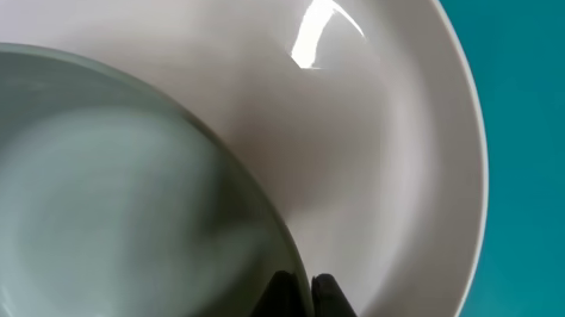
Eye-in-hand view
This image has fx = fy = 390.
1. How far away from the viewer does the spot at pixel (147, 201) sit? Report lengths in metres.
0.13 metres
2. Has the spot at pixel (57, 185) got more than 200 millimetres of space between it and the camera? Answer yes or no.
no
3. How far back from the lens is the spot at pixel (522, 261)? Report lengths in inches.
5 inches
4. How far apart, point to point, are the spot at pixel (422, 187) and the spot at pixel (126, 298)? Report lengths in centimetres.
10 centimetres
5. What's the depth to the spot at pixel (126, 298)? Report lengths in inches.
5 inches
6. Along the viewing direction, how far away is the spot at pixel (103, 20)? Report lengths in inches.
5 inches
